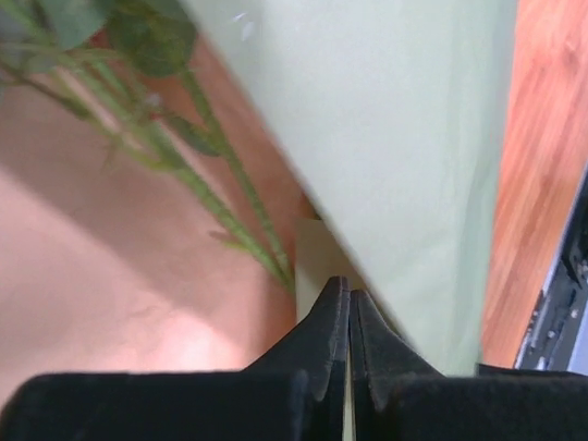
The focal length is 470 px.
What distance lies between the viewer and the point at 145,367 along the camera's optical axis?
0.195 meters

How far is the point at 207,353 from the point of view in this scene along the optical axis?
0.212 metres

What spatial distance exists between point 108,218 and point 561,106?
0.446 meters

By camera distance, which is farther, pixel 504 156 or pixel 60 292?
pixel 504 156

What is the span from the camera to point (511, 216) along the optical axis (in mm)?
389

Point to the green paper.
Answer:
(394, 134)

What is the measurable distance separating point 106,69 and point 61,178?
0.043m

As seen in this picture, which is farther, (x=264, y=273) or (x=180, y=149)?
(x=264, y=273)

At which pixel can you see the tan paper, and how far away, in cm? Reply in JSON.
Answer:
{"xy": [47, 297], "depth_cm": 17.2}

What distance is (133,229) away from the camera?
190 mm

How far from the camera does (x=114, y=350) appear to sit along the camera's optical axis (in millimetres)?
187

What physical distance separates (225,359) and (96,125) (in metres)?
0.112

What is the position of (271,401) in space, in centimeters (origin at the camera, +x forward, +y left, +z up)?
(3.4, 0.2, -1.3)

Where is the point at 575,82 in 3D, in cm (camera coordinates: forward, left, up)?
(47.2, -30.1, 14.9)

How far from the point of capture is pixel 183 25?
0.640ft

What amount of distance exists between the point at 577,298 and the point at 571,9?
313 millimetres

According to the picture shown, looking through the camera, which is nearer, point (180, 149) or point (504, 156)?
point (180, 149)

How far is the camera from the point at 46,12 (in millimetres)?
168

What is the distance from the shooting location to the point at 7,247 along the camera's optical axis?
0.164 m
